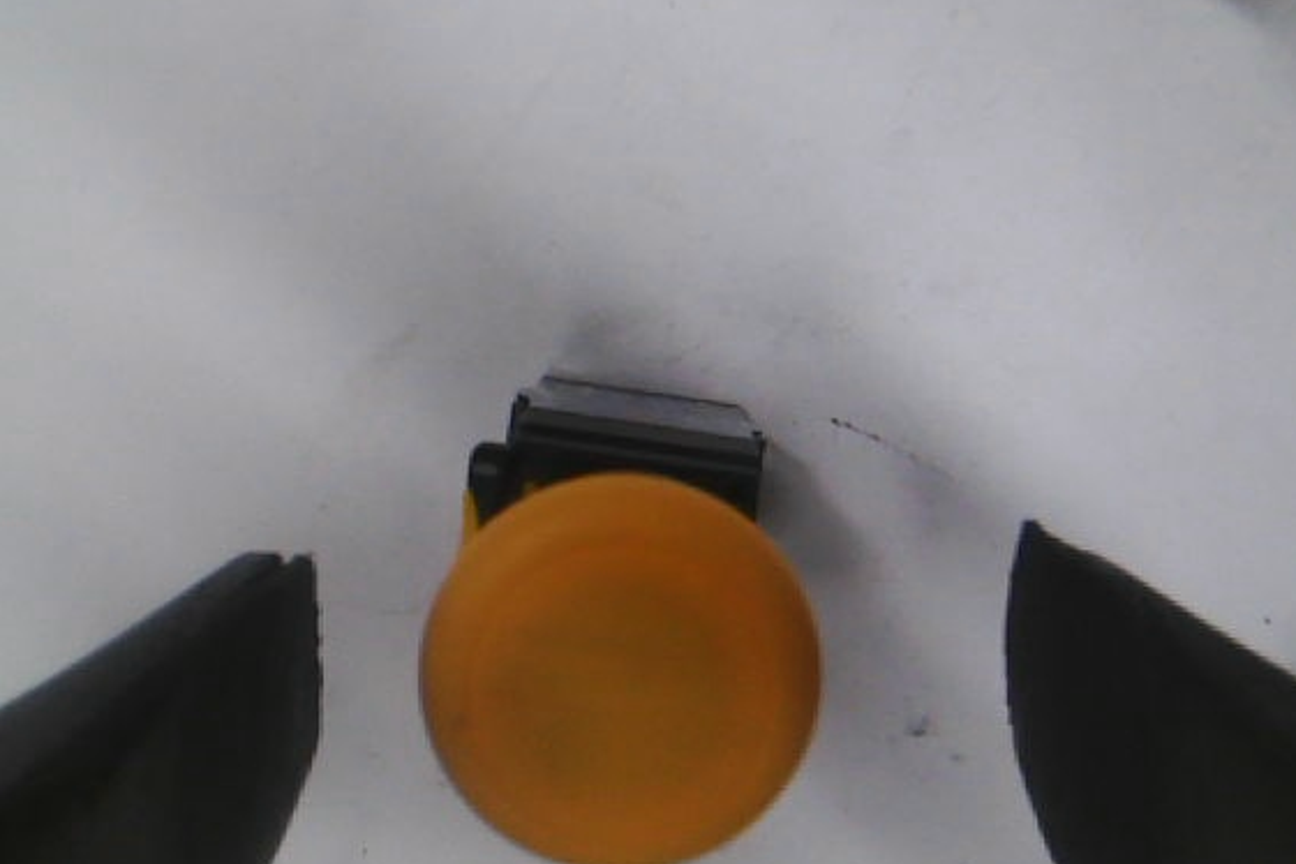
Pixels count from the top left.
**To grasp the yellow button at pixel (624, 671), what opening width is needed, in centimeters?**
3.8cm

